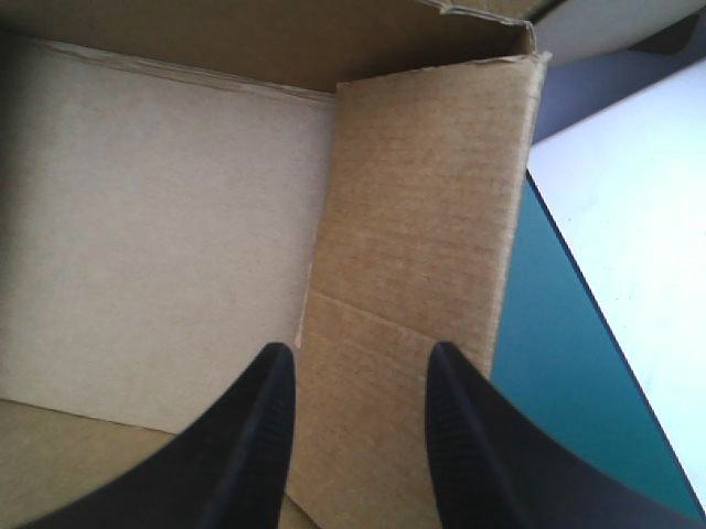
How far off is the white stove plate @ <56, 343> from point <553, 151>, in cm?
Not visible

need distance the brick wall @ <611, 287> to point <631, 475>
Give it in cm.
No brick wall in view

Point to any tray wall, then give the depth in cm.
<425, 211>, 17.4 cm

